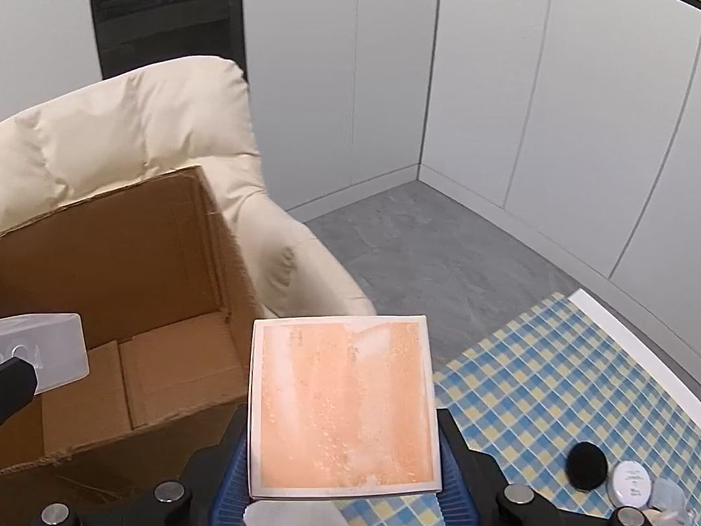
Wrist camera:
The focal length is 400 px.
distance camera to the cardboard box at column 151, row 268: 0.427 meters
the peach-coloured box at column 342, row 391_width: 0.049 meters
the cardboard box at column 151, row 268–the peach-coloured box at column 342, row 391 distance: 0.398 meters
